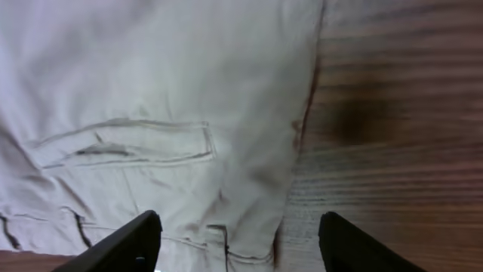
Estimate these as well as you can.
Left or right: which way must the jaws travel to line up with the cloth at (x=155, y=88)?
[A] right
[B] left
B
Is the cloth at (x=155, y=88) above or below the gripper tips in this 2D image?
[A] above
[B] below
A
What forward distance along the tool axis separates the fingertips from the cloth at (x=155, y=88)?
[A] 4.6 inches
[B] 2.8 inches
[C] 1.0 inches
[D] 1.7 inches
B
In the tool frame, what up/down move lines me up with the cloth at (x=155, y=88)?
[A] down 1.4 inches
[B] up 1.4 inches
B
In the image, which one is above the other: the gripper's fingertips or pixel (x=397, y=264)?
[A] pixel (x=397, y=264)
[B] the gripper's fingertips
B
